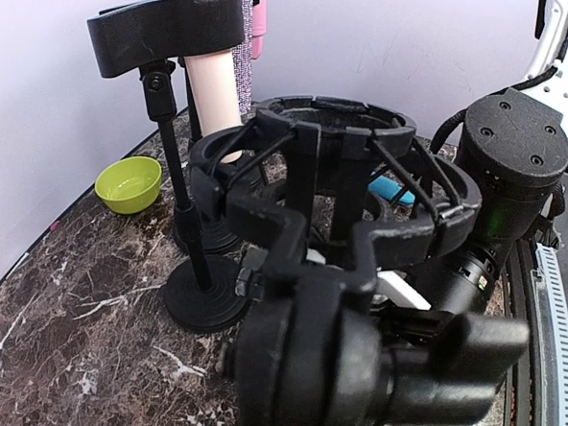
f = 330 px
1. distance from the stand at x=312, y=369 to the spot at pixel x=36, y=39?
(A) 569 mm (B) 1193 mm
A
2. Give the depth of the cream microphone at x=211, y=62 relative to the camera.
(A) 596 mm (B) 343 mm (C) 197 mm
C
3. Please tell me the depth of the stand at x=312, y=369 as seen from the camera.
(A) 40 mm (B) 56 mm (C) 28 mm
B
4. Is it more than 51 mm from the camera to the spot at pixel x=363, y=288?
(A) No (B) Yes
B
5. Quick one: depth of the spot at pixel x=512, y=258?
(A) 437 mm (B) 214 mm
A
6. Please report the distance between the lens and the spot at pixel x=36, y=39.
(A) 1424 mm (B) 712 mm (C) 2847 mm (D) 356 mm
D
